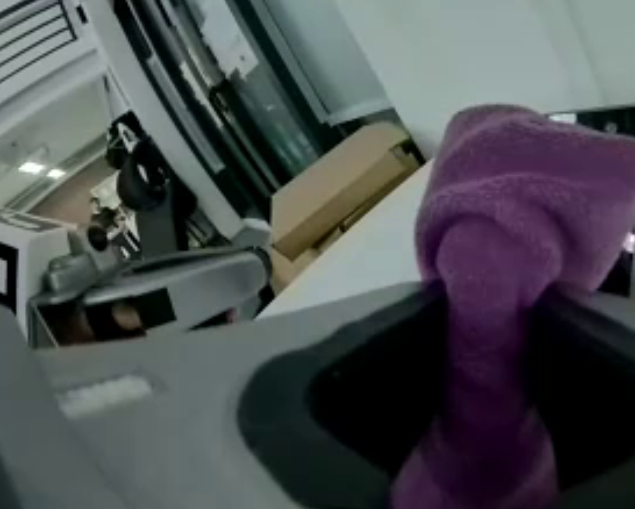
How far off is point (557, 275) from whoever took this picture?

8.6 cm

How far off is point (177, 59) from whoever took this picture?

240.2 cm

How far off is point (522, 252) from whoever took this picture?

8.4 cm

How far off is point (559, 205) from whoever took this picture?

7.9 cm

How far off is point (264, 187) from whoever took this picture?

255.4 cm

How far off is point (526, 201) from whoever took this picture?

8.2 cm

